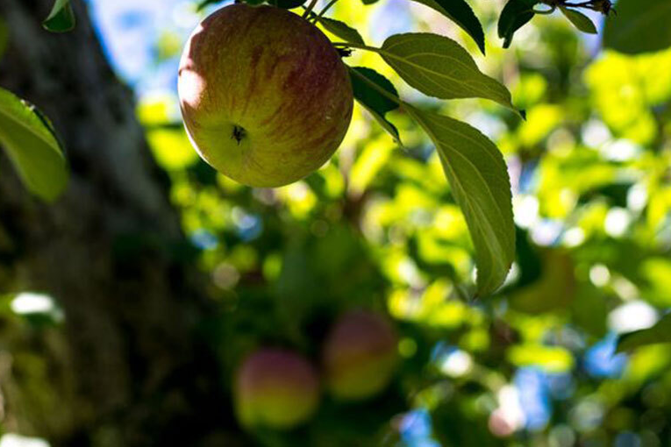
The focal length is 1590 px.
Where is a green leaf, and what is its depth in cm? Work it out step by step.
Pixel: (475, 191)
Opposite edges: (444, 116), (504, 280)
Size in pixels = √((504 - 444)² + (280 - 116)²) = 175 px
Physical size ≈ 6.8 cm
Distance = focal length × physical size / size in pixels = 1590 × 6.8 / 175 = 61.8 cm
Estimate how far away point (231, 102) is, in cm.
61.2
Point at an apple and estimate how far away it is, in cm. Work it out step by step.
Pixel: (264, 95)
Opposite edges: (213, 13), (310, 171)
Size in pixels = √((310 - 213)² + (171 - 13)²) = 185 px
Physical size ≈ 7.1 cm
Distance = focal length × physical size / size in pixels = 1590 × 7.1 / 185 = 61.0 cm
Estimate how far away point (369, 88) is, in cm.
64.6
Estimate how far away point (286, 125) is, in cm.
60.9
